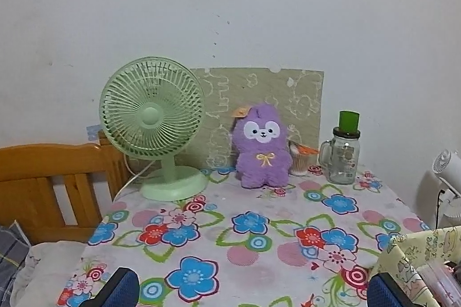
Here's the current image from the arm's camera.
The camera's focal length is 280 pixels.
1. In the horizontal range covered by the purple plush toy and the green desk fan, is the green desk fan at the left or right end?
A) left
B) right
A)
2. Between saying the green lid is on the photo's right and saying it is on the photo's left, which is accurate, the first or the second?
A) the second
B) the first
B)
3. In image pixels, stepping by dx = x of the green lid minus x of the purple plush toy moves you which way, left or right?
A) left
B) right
B)
